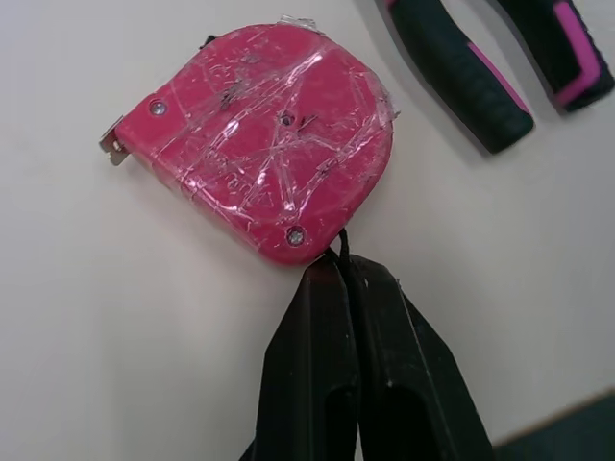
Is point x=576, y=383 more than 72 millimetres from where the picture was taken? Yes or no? yes
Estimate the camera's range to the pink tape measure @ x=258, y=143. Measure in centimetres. 9.2 centimetres
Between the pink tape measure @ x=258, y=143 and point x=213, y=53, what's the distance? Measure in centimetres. 2.9 centimetres
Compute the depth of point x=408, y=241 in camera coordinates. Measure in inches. 4.0 inches
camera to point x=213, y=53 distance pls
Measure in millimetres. 98 millimetres
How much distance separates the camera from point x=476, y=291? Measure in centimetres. 10.0 centimetres
